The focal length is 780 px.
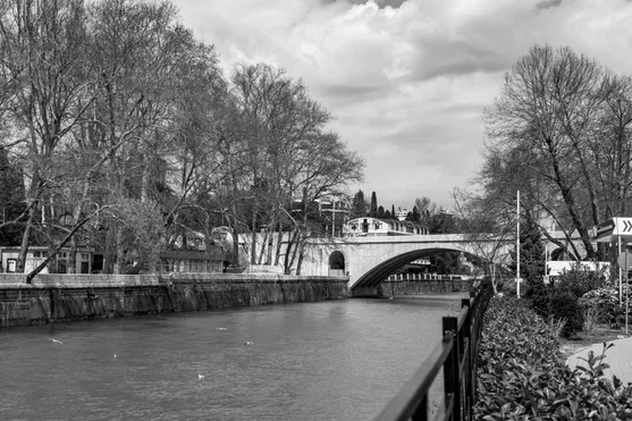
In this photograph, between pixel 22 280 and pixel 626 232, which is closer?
pixel 626 232

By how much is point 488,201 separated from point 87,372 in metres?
25.6

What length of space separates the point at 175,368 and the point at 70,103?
66.0ft

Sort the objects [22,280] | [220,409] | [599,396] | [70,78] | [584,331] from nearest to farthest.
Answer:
1. [599,396]
2. [220,409]
3. [584,331]
4. [22,280]
5. [70,78]

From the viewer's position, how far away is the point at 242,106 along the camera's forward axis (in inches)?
2030

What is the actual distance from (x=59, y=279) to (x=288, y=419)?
1989 cm

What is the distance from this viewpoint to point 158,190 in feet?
131

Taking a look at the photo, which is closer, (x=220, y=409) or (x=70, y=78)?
(x=220, y=409)

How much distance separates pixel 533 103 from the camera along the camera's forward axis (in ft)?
119

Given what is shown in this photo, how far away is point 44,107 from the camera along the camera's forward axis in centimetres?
3222

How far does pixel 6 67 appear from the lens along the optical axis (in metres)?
30.1

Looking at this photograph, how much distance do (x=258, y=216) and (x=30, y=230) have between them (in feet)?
74.9

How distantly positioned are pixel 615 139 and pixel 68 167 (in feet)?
79.9

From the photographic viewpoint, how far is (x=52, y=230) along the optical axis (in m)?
35.1

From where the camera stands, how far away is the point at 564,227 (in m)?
43.9

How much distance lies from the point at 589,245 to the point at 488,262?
5.93 metres

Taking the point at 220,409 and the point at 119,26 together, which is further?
the point at 119,26

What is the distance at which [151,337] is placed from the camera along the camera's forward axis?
24122 mm

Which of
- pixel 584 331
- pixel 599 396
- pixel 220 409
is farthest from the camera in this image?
pixel 584 331

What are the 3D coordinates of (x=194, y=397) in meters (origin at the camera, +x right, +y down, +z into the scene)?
(-2.13, 3.29, 13.65)

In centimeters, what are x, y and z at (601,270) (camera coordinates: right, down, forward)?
(949, 200, 2582)

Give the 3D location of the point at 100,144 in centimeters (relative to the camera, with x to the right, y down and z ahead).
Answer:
(-1043, -318, 3756)

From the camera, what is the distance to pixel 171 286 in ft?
125
